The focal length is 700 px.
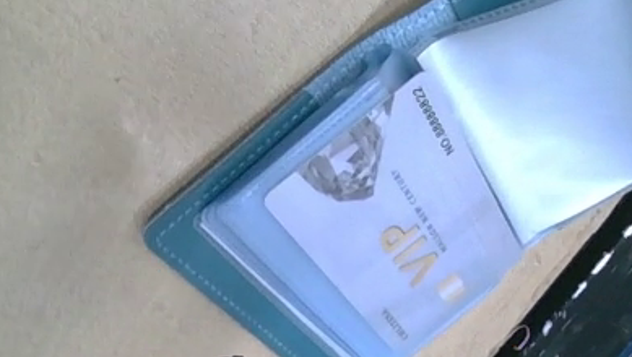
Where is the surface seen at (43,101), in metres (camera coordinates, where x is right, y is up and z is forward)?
(-0.061, 0.017, 0.162)

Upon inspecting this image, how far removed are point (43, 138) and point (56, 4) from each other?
3.1 centimetres

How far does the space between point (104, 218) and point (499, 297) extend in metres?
0.151

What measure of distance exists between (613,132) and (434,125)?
58 millimetres

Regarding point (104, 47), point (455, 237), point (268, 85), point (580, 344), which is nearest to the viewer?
point (104, 47)

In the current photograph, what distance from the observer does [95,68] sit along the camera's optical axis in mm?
163

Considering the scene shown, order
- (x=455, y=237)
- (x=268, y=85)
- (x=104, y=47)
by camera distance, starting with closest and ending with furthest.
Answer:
(x=104, y=47) → (x=268, y=85) → (x=455, y=237)

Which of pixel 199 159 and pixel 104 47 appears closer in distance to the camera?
pixel 104 47

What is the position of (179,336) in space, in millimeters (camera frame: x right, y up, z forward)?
(-41, -48, 207)

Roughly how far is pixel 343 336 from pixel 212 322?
0.136 ft

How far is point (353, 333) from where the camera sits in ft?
0.714

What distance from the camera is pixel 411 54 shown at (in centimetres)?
18.3

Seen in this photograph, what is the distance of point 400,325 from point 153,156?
0.096m

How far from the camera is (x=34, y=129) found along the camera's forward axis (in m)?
0.164

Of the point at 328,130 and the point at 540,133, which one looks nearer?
the point at 328,130

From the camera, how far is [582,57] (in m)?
0.186

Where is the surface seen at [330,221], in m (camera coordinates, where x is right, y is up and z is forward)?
(0.004, -0.012, 0.190)

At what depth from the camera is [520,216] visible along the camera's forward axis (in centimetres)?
22.0

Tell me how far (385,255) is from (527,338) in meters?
0.107

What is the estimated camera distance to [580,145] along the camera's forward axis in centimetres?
20.5

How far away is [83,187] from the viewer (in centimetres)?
17.5

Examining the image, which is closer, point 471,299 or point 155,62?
point 155,62

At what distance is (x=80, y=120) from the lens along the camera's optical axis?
0.167 metres
